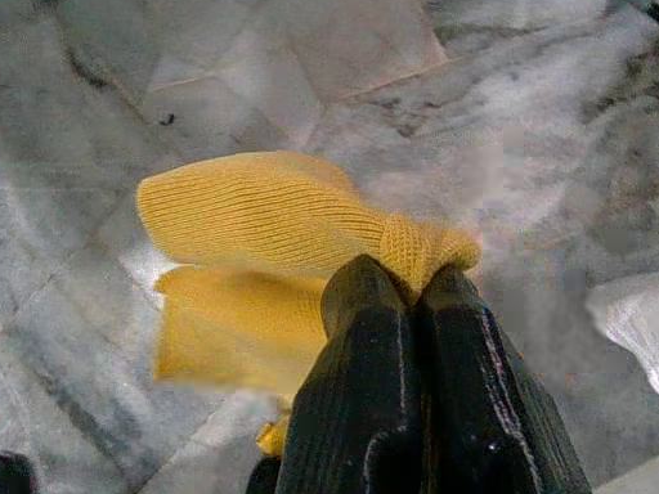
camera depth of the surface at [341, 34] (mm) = 787
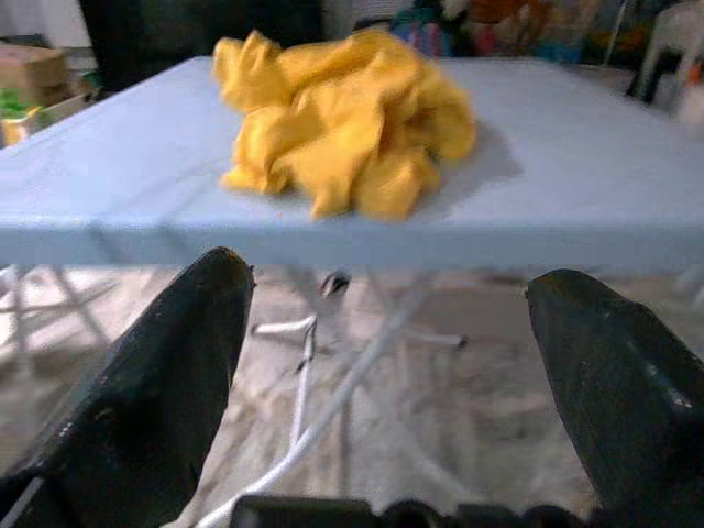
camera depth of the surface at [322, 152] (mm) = 331
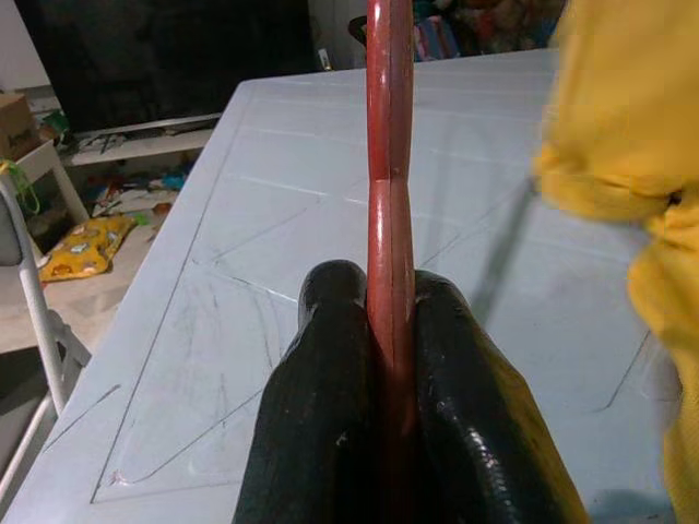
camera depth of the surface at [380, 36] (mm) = 86
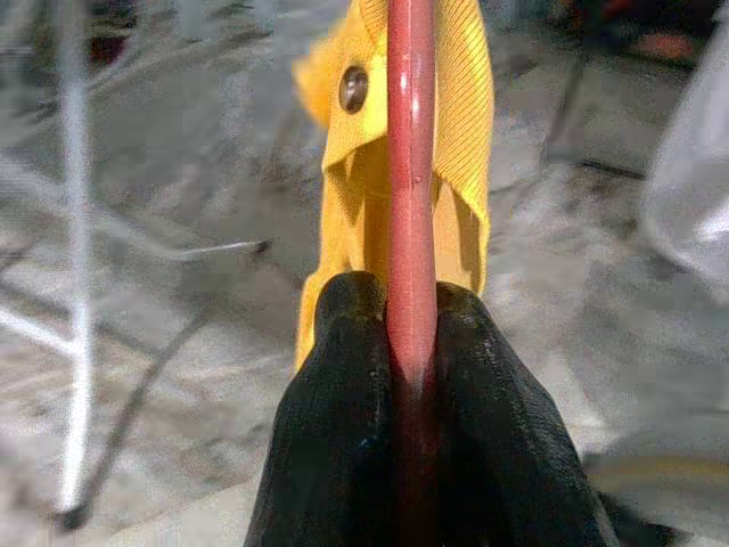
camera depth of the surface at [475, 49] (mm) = 105
